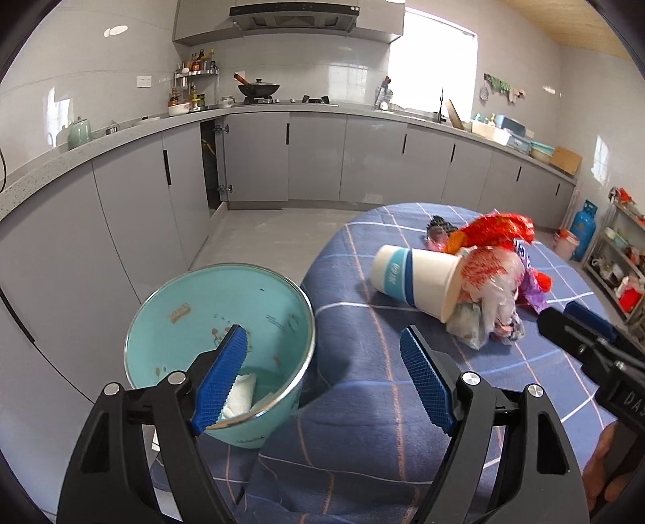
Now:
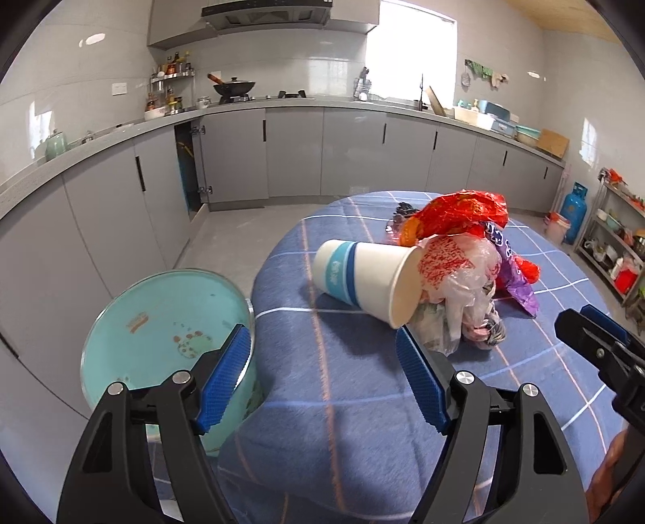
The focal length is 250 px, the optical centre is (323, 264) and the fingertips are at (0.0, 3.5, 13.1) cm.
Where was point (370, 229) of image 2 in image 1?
[407, 238]
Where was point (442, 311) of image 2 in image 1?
[478, 309]
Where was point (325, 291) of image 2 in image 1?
[380, 290]
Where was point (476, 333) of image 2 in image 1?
[503, 329]
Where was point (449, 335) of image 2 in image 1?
[484, 329]
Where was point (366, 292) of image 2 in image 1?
[421, 291]
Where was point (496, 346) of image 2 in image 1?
[515, 343]
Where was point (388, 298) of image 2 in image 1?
[442, 296]
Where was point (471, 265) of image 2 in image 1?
[505, 272]
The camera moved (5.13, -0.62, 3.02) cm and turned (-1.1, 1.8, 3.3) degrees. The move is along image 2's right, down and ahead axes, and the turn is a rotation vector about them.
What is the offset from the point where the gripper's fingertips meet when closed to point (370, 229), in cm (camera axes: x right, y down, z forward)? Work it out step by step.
In image 1: (407, 238)
Lens distortion: too large to triangulate
Estimated depth ≈ 35.5 cm
Right of the camera ≈ 6.9 cm
Down from the camera ≈ -5.1 cm
Offset = (right, down, depth) - fingertips = (6.9, -5.1, 35.5) - (0.0, 3.5, 13.1) = (6.9, -8.6, 22.4) cm
Between the fingers? no
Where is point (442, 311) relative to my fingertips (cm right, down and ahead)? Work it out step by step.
In image 1: (478, 309)
Lens distortion: too large to triangulate
Estimated depth ≈ 18.3 cm
Right of the camera ≈ 9.7 cm
Down from the camera ≈ 3.8 cm
Offset = (right, down, depth) - fingertips = (9.7, 3.8, 18.3) - (0.0, 3.5, 13.1) = (9.7, 0.3, 5.2) cm
Between the fingers? no
